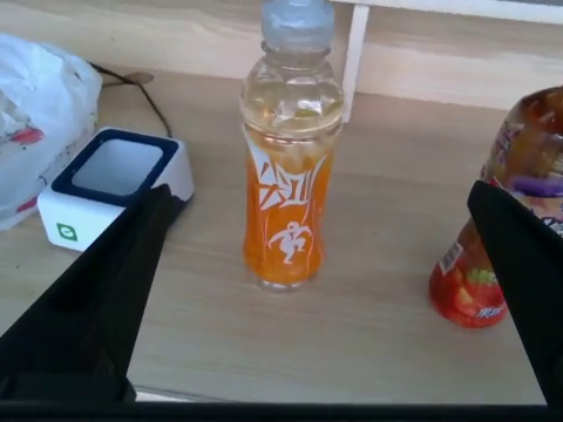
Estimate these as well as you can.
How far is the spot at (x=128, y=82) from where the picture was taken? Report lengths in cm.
63.4
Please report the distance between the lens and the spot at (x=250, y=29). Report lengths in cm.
60.1
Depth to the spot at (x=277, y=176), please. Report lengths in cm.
24.4
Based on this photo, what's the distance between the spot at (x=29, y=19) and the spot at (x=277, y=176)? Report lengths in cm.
65.4
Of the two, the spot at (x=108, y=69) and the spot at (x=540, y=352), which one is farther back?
spot at (x=108, y=69)
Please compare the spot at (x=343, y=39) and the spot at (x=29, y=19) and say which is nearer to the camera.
spot at (x=343, y=39)
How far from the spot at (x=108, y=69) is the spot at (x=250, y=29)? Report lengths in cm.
25.8
